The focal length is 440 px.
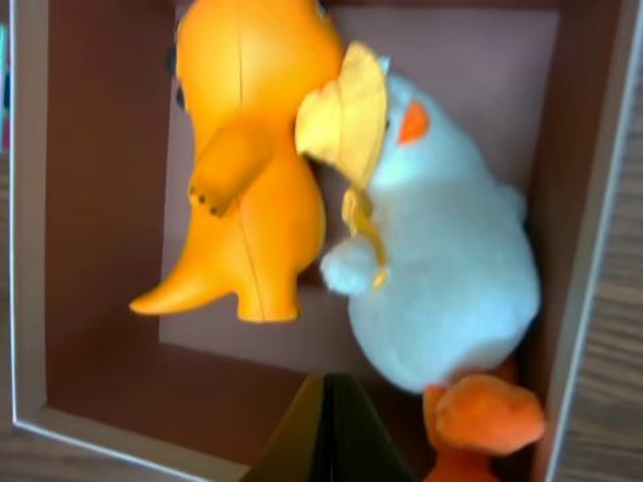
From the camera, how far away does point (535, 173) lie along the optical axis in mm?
183

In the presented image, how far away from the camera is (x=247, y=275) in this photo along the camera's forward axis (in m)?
0.166

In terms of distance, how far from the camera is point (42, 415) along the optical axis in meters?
0.173

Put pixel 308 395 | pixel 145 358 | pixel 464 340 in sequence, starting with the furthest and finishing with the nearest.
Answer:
pixel 145 358 > pixel 464 340 > pixel 308 395

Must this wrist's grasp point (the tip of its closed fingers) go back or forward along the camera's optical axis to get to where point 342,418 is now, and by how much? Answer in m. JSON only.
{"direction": "back", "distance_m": 0.024}

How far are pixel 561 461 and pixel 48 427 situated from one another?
0.746ft

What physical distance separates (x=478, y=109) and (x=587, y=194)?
0.300 ft

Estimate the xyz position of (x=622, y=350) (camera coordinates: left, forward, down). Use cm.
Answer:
(-13.6, 19.4, 4.9)

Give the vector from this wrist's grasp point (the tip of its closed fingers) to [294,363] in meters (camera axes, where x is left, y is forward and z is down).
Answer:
(0.016, 0.140, 0.032)

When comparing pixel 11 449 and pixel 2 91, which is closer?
pixel 2 91

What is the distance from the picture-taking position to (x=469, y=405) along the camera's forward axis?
13.1 cm

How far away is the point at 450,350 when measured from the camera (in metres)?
0.142

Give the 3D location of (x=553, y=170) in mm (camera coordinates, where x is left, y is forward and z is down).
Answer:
(-84, 154, -25)

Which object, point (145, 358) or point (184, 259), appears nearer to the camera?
point (184, 259)

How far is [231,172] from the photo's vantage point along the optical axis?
15.1 centimetres

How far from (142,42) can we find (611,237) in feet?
0.752

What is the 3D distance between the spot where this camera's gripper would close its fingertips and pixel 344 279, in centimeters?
5.7

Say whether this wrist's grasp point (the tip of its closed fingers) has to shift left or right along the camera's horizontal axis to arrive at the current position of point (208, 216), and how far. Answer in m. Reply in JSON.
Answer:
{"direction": "left", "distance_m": 0.044}

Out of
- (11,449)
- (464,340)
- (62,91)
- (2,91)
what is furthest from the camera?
(11,449)

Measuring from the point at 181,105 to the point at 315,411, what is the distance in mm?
200

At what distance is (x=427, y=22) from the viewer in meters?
0.195

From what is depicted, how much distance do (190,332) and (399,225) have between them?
0.503 ft

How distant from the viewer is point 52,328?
18.0 cm

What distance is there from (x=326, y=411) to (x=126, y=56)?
0.604ft

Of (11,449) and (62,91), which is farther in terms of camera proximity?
(11,449)

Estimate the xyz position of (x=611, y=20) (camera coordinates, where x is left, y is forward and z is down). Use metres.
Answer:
(-0.081, 0.120, -0.062)

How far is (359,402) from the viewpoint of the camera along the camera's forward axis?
0.076m
